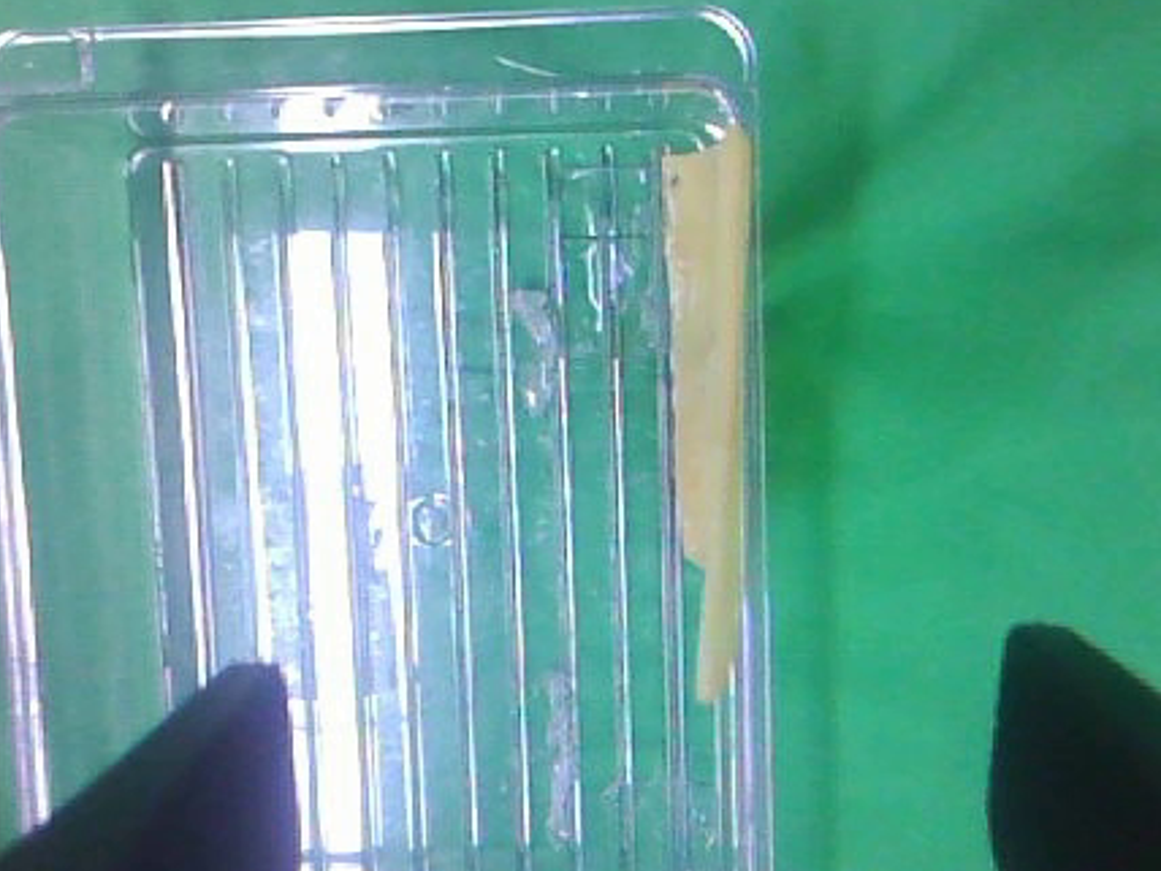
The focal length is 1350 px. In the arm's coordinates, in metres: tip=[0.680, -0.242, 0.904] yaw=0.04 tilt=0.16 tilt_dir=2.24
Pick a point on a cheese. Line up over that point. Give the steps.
Cheese: at (706, 413)
Spot straight below the gripper: (671, 360)
Error right in the image ≈ 0.008 m
Error up in the image ≈ -0.009 m
Image right, in the arm's axes = (cos(yaw), sin(yaw)) = (cos(0.04), sin(0.04)) = (0.999, 0.040)
Image up, in the arm's axes = (-sin(yaw), cos(yaw)) = (-0.040, 0.999)
Move = error right × image right + error up × image up = 0.008 × (0.999, 0.040) + (-0.009) × (-0.040, 0.999) = (0.008, -0.009) m
New position = tip + move = (0.680, -0.242) + (0.008, -0.009) = (0.688, -0.251) m
Distance to move = √(0.008² + (-0.009)²) = 0.012 m
Lined up before the move (within 0.02 m)? 0.012 < 0.02, so yes
